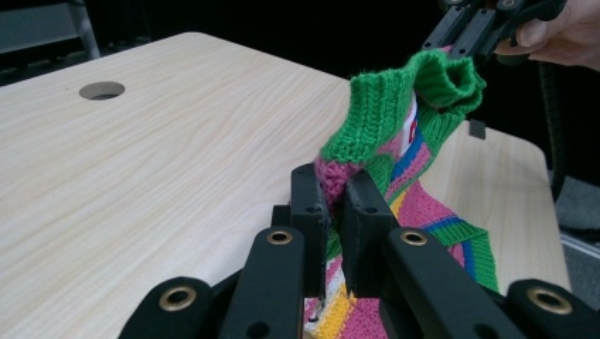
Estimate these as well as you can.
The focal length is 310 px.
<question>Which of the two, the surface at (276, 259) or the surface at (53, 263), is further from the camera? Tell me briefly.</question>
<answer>It would be the surface at (53, 263).</answer>
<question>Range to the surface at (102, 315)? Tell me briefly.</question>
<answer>It's 18.5 centimetres away.</answer>
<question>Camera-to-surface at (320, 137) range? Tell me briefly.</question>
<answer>Maybe 35.5 centimetres.</answer>
